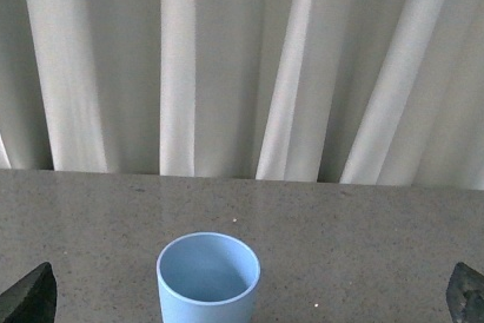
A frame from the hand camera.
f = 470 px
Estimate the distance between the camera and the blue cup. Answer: The camera sees the blue cup at a depth of 32 cm.
